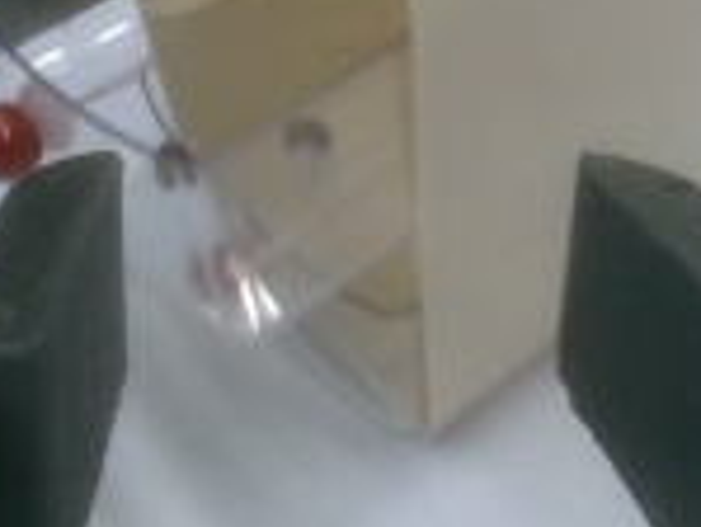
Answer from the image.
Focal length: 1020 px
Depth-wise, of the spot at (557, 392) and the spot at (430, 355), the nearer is the spot at (430, 355).
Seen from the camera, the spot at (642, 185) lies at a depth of 4 inches.
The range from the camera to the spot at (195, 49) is 11 inches.
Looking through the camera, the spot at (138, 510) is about 12 inches away.
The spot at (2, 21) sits 10 inches from the camera.
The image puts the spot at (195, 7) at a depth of 11 inches.
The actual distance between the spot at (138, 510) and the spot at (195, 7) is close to 6 inches.
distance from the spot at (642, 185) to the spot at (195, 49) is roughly 9 inches
